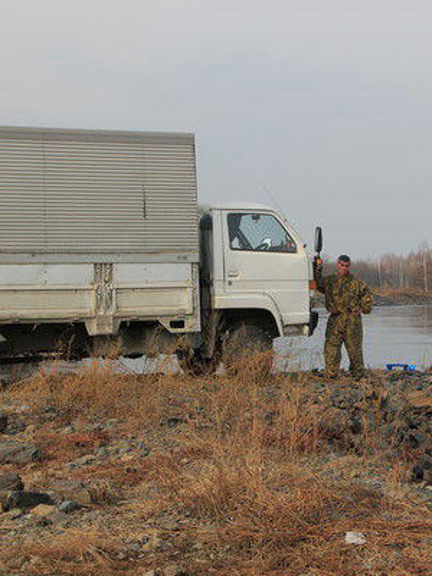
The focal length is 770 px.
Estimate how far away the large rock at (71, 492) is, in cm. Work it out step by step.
Edges: (50, 486), (92, 497)
True size ≈ 32.0 cm
Apparent size = √((92 − 50)² + (497 − 486)²) = 43 px
Depth = focal length × true size ÷ apparent size = 770 × 32.0 ÷ 43 = 573.0 cm
